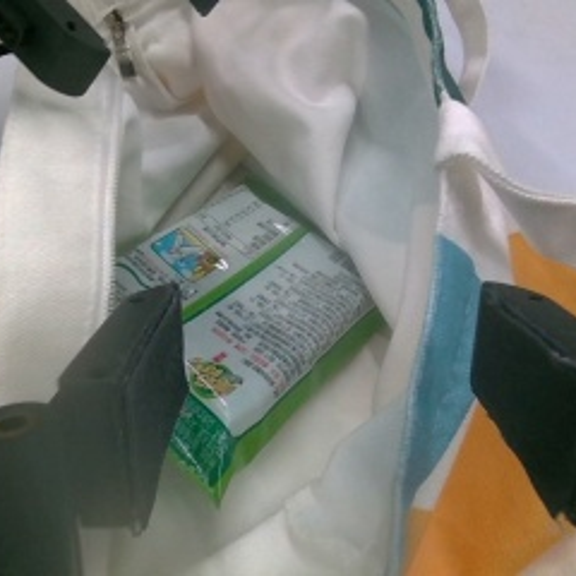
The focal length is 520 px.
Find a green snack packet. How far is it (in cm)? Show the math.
Location: (255, 313)
Edge pixels: (140, 245), (303, 397)
Size in the image = sqrt((303 - 140)^2 + (397 - 245)^2) = 223 px
Actual size: about 9.3 cm
Depth = focal length * actual size / size in the image = 520 * 9.3 / 223 = 21.7 cm
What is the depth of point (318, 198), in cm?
23.2
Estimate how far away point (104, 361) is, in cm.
6.9
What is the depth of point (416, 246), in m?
0.203
